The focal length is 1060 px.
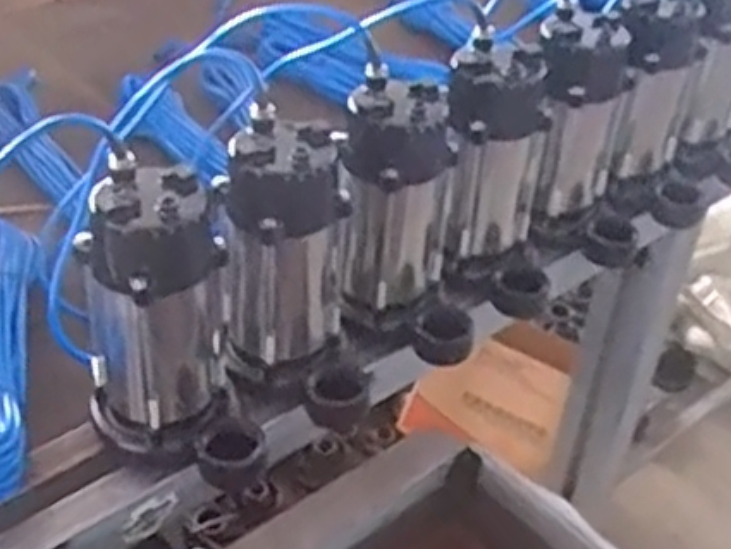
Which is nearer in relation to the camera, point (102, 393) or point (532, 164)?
point (102, 393)

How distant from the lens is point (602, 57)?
105.2 centimetres

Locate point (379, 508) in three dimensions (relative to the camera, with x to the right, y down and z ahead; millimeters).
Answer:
(12, 197, 897)

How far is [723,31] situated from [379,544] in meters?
0.651

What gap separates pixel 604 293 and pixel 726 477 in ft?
2.756

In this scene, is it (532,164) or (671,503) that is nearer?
(532,164)

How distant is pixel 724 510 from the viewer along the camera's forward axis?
6.653ft

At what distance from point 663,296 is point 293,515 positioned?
717mm

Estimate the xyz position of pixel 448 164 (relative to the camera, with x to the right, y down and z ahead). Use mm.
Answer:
(73, -97, 944)

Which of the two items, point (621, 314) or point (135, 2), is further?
point (135, 2)

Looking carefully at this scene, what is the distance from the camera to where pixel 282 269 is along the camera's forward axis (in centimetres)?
88.8

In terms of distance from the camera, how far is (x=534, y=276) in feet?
3.536

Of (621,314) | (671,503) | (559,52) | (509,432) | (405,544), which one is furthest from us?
(671,503)

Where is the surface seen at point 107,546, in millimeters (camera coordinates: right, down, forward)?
(-206, 217, 839)

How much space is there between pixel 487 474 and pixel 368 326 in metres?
0.182

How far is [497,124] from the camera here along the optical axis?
3.266ft

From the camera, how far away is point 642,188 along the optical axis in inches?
47.17

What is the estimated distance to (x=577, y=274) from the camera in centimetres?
118.3

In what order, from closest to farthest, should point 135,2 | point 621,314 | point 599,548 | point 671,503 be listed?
point 599,548
point 621,314
point 135,2
point 671,503

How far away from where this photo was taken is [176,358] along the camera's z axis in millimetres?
856

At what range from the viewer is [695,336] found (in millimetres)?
2102

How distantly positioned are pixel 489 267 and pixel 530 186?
0.302 ft

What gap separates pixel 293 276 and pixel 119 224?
0.621 feet
